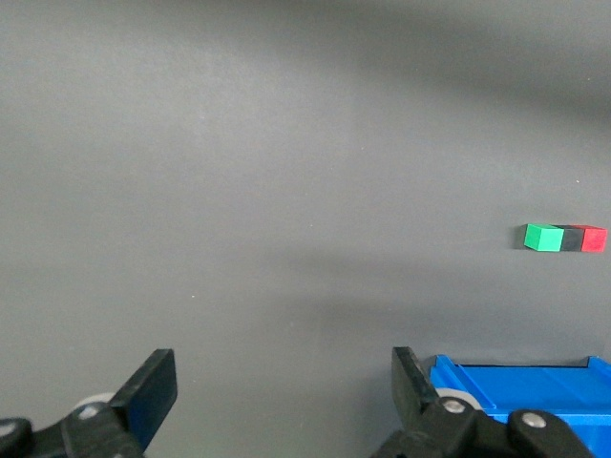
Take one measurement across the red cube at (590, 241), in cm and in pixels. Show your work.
Physical size ≈ 4.0 cm
Edge pixels: (590, 226), (590, 251)
Apparent size = 251 - 226 = 25 px
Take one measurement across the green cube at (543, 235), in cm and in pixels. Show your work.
Physical size ≈ 3.9 cm
Edge pixels: (541, 250), (546, 225)
Apparent size = sqrt((546 - 541)^2 + (250 - 225)^2) = 25 px
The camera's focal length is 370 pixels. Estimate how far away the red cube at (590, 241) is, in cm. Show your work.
Depth = focal length * physical size / apparent size = 370 * 4.0 / 25 = 59.2 cm
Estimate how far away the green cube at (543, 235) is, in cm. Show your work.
Depth = focal length * physical size / apparent size = 370 * 3.9 / 25 = 57.7 cm
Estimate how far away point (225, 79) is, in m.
0.52
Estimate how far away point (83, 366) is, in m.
0.58
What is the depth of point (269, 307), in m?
0.58
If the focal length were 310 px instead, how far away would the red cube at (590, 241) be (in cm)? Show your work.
Depth = focal length * physical size / apparent size = 310 * 4.0 / 25 = 49.6 cm
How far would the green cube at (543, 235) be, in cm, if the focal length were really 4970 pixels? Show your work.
Depth = focal length * physical size / apparent size = 4970 * 3.9 / 25 = 775.3 cm
